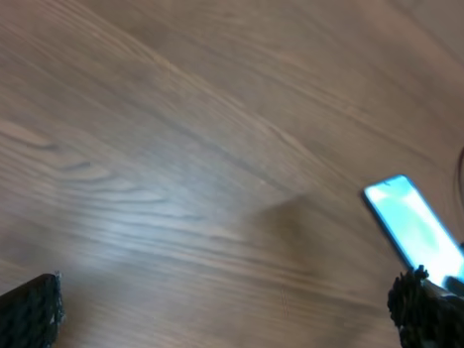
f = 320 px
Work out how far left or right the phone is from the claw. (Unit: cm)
19.5 cm to the right
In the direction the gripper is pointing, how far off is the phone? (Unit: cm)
17.1 cm
